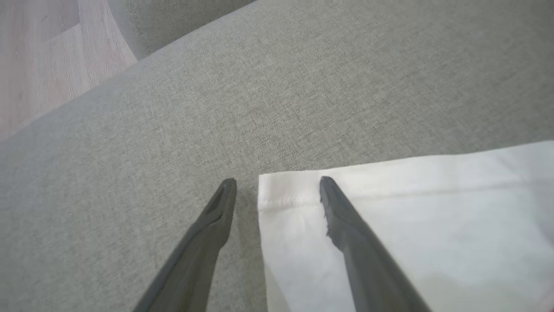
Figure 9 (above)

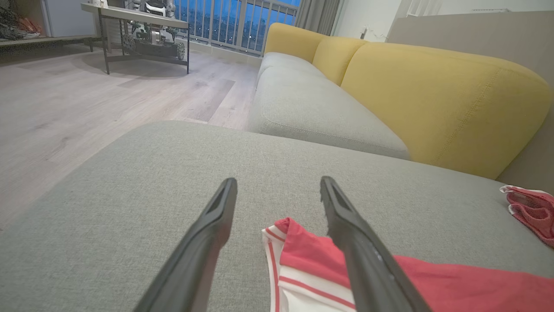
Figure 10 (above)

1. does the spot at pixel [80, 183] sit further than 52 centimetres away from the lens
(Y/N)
N
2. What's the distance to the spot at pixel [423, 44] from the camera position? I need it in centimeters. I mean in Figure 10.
128.2
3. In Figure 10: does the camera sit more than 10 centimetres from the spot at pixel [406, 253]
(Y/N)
Y
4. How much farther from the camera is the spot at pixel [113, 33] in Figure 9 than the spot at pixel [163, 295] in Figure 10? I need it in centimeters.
62.1
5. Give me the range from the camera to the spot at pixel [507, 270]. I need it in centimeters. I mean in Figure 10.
26.0
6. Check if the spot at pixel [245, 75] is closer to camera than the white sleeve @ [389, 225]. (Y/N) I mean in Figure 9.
N
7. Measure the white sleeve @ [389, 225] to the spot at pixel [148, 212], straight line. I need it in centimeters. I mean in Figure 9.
11.4
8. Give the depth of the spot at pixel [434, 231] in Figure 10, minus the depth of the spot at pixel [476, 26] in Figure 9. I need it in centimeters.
17.2
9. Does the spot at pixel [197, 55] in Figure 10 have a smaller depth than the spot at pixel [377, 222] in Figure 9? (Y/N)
N
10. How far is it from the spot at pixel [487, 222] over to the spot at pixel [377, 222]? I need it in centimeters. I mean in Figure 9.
4.6
